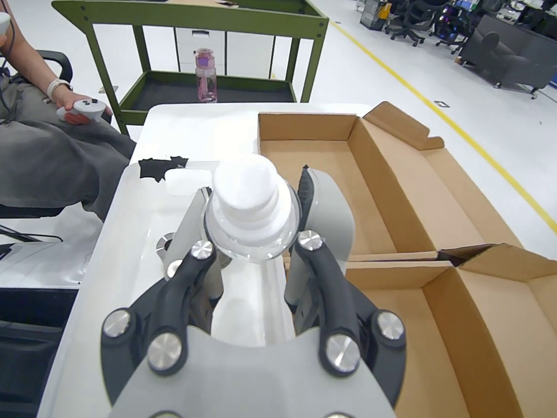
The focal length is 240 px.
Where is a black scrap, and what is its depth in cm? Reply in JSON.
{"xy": [155, 166], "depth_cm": 32.5}
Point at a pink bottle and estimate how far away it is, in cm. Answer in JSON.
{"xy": [205, 76], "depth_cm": 84.4}
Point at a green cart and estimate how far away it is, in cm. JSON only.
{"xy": [193, 11], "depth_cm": 59.8}
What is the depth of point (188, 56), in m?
1.82
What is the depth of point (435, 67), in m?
2.80
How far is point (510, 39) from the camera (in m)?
2.36
